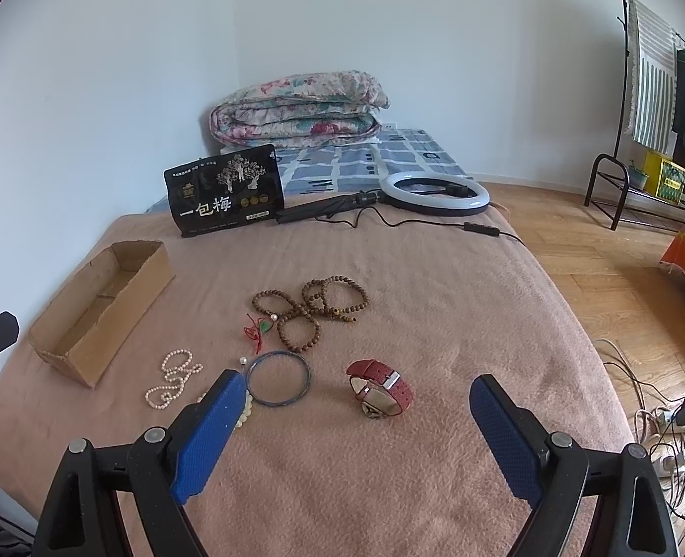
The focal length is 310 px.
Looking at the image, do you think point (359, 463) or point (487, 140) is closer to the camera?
point (359, 463)

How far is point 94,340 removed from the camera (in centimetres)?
28.3

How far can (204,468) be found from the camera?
7.0 cm

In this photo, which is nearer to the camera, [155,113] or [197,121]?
[155,113]

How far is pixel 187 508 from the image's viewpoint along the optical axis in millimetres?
183

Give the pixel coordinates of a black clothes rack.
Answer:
[625, 185]

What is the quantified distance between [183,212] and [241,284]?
0.838 ft

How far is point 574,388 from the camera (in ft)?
0.81

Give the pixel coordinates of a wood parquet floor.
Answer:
(601, 261)

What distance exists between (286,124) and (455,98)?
957 millimetres

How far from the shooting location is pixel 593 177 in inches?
50.98

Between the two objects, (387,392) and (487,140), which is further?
(487,140)

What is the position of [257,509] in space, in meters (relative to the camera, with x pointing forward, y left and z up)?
(0.190, 0.072, -0.186)

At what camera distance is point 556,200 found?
4.815 ft

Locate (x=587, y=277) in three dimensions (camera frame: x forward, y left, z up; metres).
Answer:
(0.889, -0.932, 0.014)

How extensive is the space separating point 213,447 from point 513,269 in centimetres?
46.5

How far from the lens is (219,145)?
1.27 m

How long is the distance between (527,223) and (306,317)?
128.6 centimetres

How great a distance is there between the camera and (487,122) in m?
1.45
